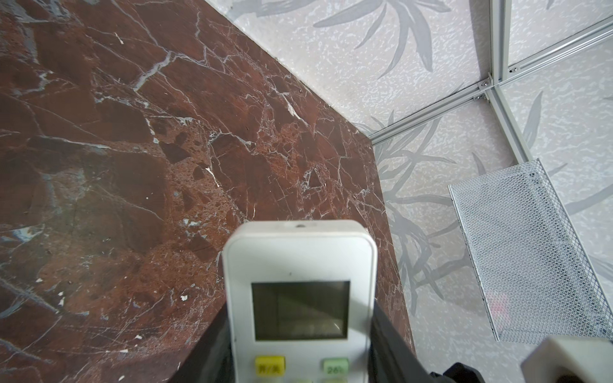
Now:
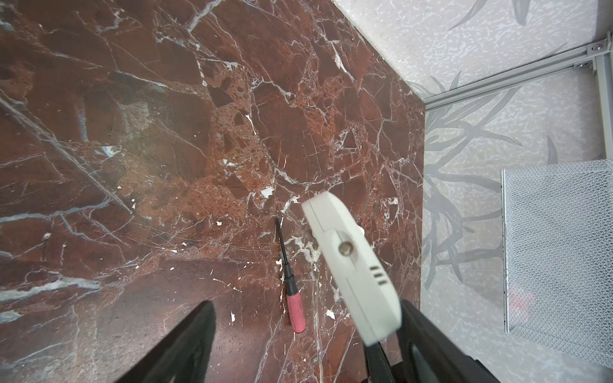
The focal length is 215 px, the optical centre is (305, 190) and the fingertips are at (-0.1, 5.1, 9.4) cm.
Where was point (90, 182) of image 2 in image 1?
out of view
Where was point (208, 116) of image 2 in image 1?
[163, 174]
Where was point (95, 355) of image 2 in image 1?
out of view
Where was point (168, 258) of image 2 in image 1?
[115, 363]
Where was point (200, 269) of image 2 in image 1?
[162, 367]
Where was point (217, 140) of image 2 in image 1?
[175, 199]
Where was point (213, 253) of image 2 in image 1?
[179, 339]
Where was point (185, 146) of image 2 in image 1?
[135, 211]
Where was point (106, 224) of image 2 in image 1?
[15, 339]
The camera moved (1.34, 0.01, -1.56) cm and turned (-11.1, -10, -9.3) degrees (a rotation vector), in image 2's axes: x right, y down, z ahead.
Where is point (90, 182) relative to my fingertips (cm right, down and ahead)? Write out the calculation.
In image 1: out of view, so can't triangulate
Estimated depth ≈ 19.3 cm
Right of the camera = (x - centre x) · depth / focal length = (90 - 305) · 19.3 / 215 = -19.3 cm
Down from the camera = (y - centre y) · depth / focal length = (182 - 190) · 19.3 / 215 = -0.7 cm
Offset = (right, down, depth) - fingertips = (-19.3, -0.7, 19.3) - (-0.1, 5.1, 9.4) = (-19.2, -5.8, 9.9) cm
Between the fingers? no
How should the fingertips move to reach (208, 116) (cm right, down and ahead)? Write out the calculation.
In image 1: (163, 174)
Lens distortion: small
Corrected for the turn = (163, 174) rotated by (11.1, 10, 9.3) degrees = (214, 115)
Parallax in x = 214 - 208 = 6 px, too small to triangulate
Estimated depth ≈ 26.3 cm
Right of the camera ≈ -11.8 cm
Down from the camera ≈ -8.5 cm
Offset = (right, down, depth) - fingertips = (-11.8, -8.5, 26.3) - (-0.1, 5.1, 9.4) = (-11.7, -13.6, 16.9) cm
Between the fingers? no
